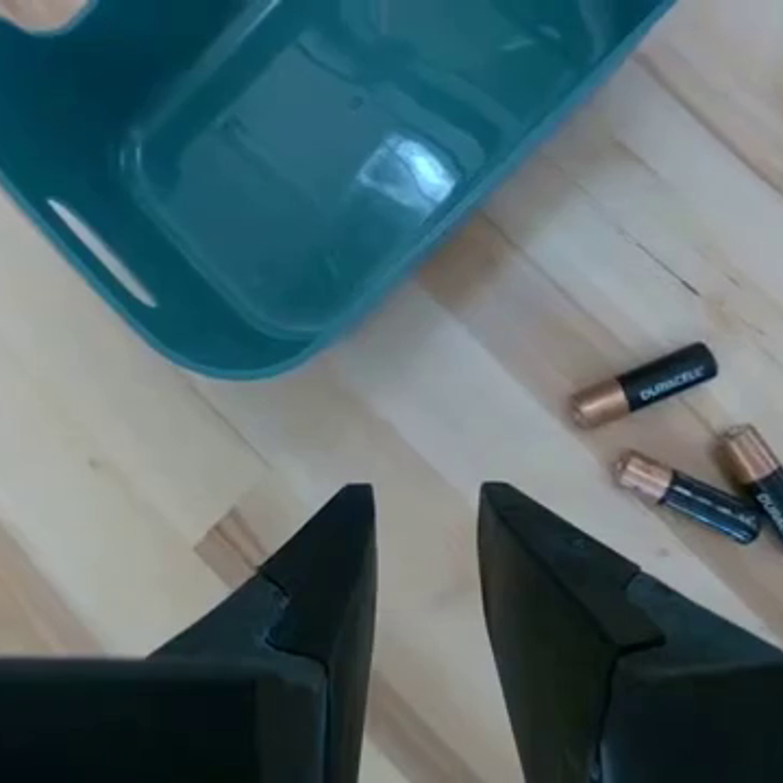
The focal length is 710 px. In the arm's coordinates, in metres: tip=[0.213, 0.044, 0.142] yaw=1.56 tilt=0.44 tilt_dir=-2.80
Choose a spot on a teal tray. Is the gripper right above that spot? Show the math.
Teal tray: at (246, 148)
Going straight down, the gripper lands at: (448, 469)
Gap right in the picture ~ -0.074 m
Gap up in the picture ~ 0.120 m
Picture right, in the arm's axes = (cos(yaw), sin(yaw)) = (cos(1.56), sin(1.56)) = (0.011, 1.000)
Picture up, in the arm's axes = (-sin(yaw), cos(yaw)) = (-1.000, 0.011)
Move = gap right * picture right + gap up * picture up = -0.074 * (0.011, 1.000) + 0.120 * (-1.000, 0.011) = (-0.121, -0.073) m
Goal = tip + move = (0.213, 0.044) + (-0.121, -0.073) = (0.092, -0.029) m
Distance to move = sqrt((-0.121)**2 + (-0.073)**2) = 0.141 m
Lined up (within 0.02 m)? 0.141 >= 0.02, so no
